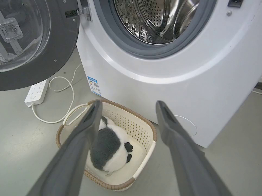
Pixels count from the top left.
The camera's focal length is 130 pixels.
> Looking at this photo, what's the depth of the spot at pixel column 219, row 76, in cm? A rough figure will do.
Around 32 centimetres
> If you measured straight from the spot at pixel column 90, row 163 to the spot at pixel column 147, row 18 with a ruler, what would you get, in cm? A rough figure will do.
Around 72 centimetres
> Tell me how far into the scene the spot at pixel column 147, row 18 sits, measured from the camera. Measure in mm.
Around 691 millimetres
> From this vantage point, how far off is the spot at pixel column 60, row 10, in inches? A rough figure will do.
Around 15 inches
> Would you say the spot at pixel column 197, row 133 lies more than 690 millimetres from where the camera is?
No
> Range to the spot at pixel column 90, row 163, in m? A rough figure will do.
Around 0.47 metres
